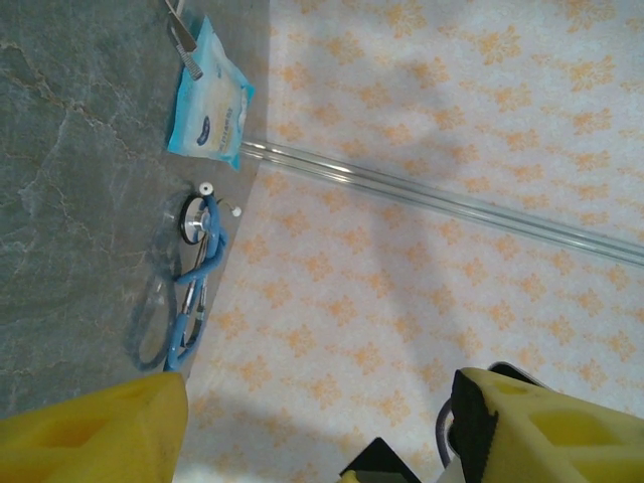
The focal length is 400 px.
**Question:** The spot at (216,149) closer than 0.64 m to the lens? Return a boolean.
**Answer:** true

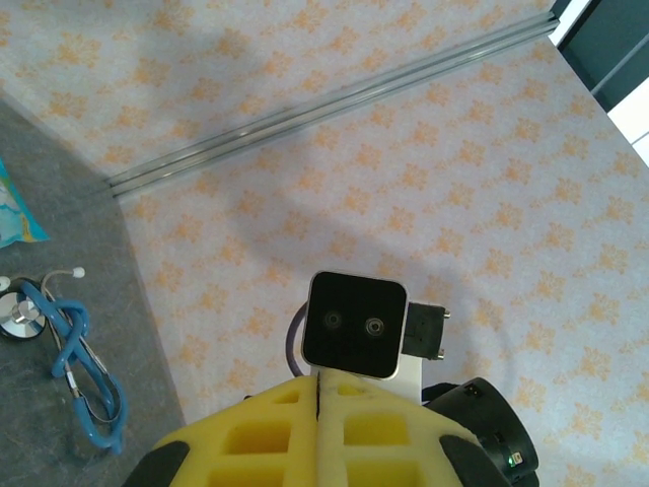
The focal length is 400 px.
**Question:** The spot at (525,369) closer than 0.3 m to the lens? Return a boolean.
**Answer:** false

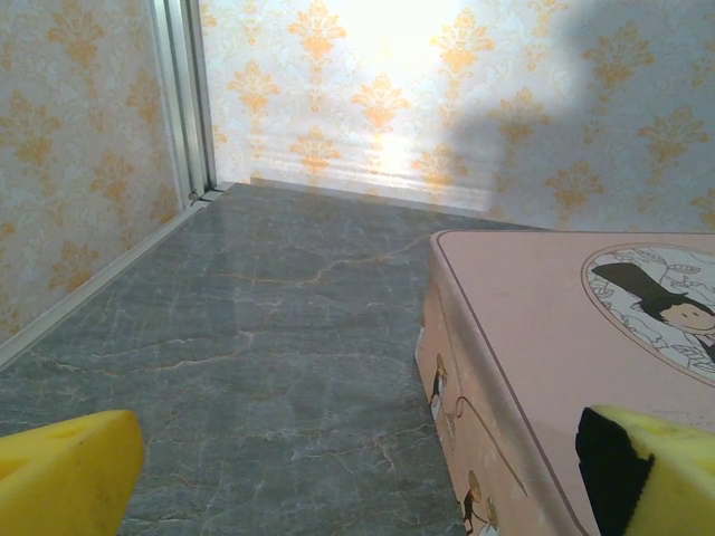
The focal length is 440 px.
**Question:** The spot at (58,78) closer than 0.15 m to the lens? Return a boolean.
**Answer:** false

